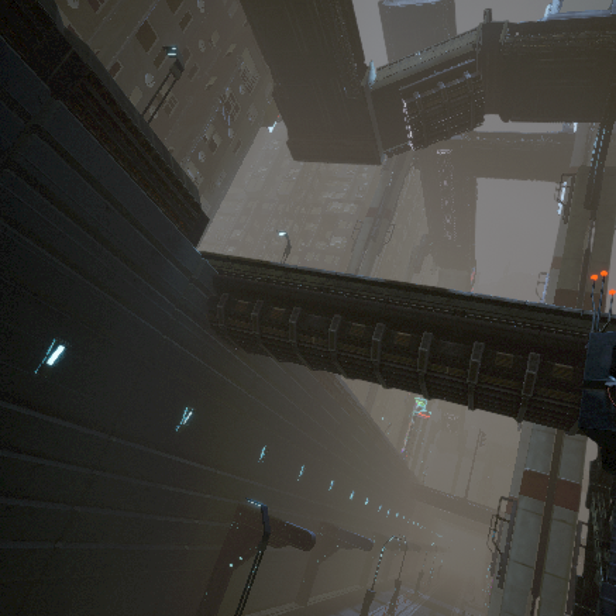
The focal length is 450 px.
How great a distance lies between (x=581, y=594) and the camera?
10706mm

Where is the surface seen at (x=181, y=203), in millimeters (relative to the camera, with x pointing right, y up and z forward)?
(-3873, 3193, 14244)

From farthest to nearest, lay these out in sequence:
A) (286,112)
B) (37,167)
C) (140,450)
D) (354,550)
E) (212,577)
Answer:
(354,550) > (286,112) > (212,577) > (140,450) > (37,167)

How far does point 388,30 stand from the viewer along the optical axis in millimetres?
37119

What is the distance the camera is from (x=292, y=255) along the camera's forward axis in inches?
2654

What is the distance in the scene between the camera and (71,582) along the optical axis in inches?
489

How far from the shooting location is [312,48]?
23.3 meters

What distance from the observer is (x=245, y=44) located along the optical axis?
30083 millimetres

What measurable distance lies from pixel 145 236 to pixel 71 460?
6115 millimetres

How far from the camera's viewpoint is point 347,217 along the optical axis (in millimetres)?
65409

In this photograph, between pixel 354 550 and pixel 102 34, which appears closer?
pixel 102 34

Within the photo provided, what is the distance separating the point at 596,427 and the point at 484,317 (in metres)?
6.90

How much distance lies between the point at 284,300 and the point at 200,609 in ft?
43.2

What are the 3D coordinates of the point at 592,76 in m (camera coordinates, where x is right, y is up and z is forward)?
(14.27, 11.52, 22.20)

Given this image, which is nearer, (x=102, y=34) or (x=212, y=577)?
(x=212, y=577)

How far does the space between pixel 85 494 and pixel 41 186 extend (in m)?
7.85

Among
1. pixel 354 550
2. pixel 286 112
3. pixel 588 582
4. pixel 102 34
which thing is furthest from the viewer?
pixel 354 550

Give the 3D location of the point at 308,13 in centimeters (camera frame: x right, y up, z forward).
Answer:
(6, 1385, 2173)

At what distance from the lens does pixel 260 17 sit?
2289cm

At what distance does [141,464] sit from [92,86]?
405 inches

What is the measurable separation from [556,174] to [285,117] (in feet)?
96.4

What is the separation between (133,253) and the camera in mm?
12197

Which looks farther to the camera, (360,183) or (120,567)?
(360,183)
